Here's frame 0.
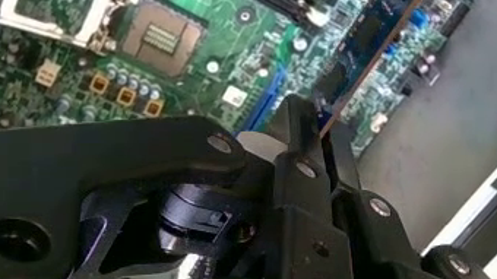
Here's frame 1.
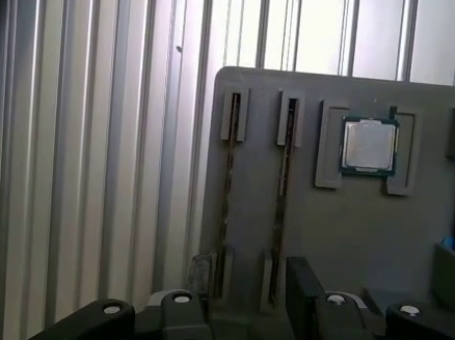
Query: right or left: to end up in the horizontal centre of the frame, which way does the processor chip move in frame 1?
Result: Left.
